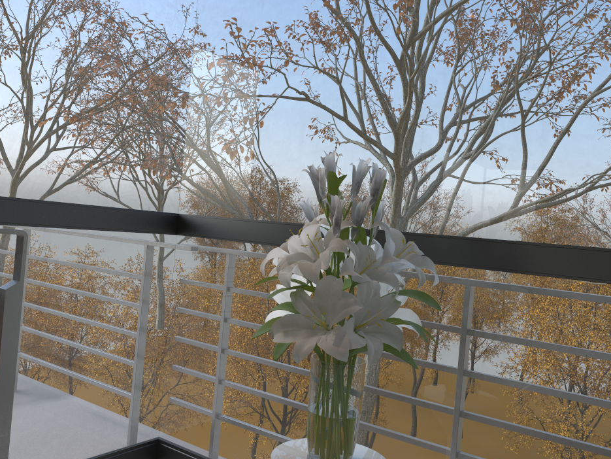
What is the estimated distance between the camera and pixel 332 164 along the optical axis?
4.83 ft

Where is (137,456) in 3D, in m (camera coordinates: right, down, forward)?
(-0.70, 0.95, 2.44)

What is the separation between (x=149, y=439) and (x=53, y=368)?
1.44 metres

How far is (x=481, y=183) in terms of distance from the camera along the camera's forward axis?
658 inches

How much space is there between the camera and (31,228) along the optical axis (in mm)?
7350

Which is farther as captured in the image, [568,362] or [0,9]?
[568,362]

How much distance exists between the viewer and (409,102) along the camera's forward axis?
12.3m

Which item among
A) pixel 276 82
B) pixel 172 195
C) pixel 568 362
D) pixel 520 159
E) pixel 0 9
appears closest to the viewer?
pixel 520 159

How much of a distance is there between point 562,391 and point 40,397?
5613 millimetres

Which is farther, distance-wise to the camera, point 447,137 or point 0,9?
point 447,137

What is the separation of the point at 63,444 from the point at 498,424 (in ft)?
14.9

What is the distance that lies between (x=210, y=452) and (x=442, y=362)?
3861 millimetres

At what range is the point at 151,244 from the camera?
7.60 m

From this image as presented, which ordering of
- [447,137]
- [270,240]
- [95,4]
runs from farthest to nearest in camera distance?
[447,137], [95,4], [270,240]

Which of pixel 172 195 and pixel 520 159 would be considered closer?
pixel 520 159

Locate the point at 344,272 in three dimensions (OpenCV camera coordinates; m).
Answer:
(0.09, 0.10, 1.29)

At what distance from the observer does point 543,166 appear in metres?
12.9

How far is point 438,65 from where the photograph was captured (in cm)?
405

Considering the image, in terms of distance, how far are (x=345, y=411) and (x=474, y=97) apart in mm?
2926

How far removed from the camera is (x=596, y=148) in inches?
130

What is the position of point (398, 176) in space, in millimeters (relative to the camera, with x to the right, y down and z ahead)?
(2208, -1242, 13658)

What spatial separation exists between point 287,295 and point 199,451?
566cm

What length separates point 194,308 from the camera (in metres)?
52.0
